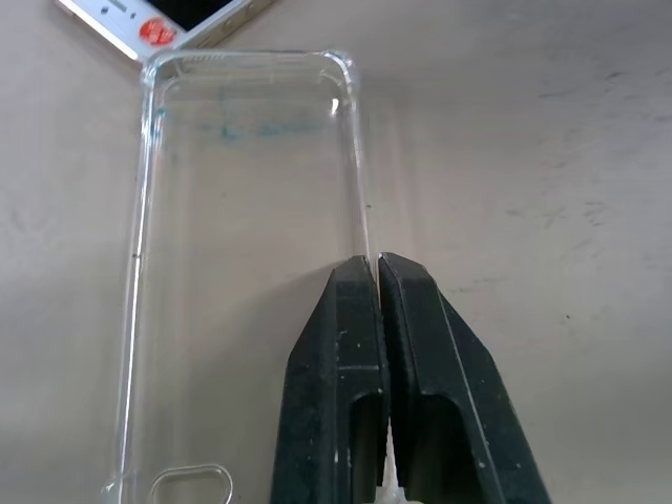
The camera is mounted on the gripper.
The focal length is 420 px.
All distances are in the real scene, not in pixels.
Prompt: So how far is the point at x=47, y=86 from the point at x=58, y=333?
Response: about 72 millimetres

Prompt: depth of the point at x=121, y=237
Response: about 105 millimetres

Prompt: Work out how far the point at x=486, y=211 is from the camera's viewpoint.
Response: about 110 millimetres

Prompt: Of the point at x=47, y=86 and the point at x=155, y=356, which has the smaller depth?
Response: the point at x=155, y=356

